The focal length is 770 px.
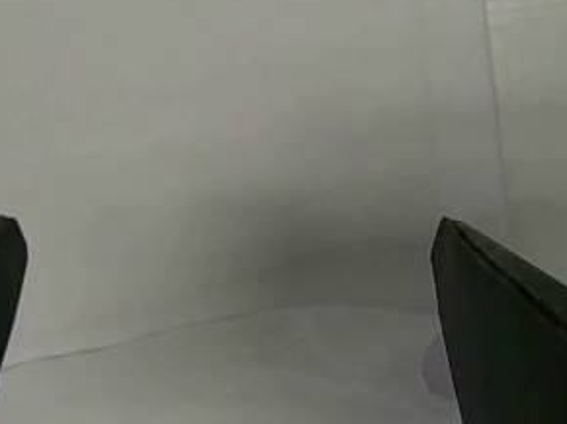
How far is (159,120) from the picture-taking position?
9.88 inches

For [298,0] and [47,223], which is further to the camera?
[47,223]

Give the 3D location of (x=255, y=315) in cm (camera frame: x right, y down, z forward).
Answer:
(-1.0, 3.5, 26.2)

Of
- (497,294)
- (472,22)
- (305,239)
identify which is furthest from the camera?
(305,239)

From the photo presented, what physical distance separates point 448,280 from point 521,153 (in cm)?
11.1

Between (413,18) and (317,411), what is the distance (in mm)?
135

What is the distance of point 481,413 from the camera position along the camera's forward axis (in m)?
0.124

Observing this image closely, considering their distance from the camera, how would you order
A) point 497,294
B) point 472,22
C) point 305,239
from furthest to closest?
point 305,239
point 472,22
point 497,294

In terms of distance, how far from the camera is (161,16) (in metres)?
0.244

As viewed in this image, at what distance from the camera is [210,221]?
25.7 cm

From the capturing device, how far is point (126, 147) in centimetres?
25.4

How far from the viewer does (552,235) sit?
0.808 ft

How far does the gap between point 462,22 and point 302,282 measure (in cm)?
9.8

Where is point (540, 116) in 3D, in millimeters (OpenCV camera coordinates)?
(80, -30, 239)

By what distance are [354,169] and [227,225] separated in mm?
46

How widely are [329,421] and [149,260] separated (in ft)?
0.270

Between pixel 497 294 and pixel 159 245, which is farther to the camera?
pixel 159 245

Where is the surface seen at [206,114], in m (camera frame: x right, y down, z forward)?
(-0.025, -0.032, 0.249)

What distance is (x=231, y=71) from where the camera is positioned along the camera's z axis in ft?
0.804

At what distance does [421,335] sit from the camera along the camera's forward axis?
0.258m

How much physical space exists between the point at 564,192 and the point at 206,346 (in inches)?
5.05

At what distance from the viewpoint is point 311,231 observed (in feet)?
0.833

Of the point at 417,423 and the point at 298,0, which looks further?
the point at 417,423
